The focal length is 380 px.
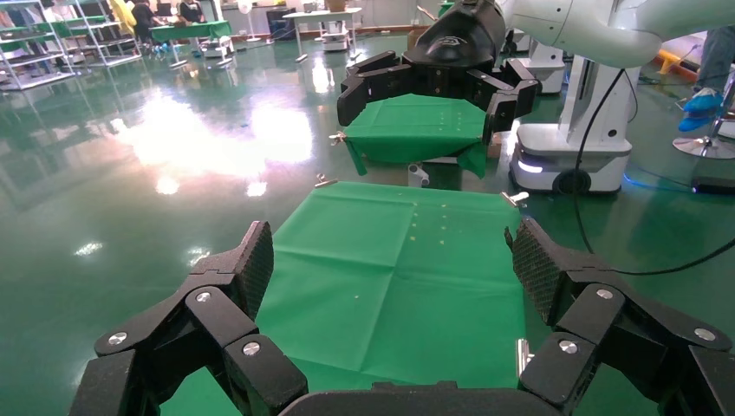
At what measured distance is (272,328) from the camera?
2.368 ft
